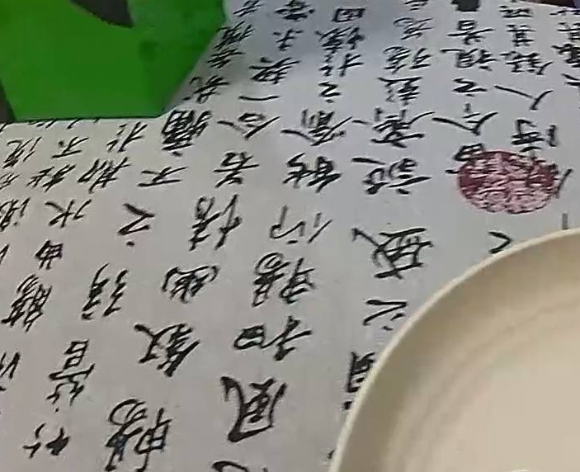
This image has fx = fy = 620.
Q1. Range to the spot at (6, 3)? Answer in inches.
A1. 10.2

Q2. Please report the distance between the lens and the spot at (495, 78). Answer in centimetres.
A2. 28.5

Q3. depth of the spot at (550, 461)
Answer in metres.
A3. 0.158

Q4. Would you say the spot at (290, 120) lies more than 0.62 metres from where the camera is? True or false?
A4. false

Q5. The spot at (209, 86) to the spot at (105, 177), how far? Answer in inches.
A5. 2.9

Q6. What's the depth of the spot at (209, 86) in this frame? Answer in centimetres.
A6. 30.1

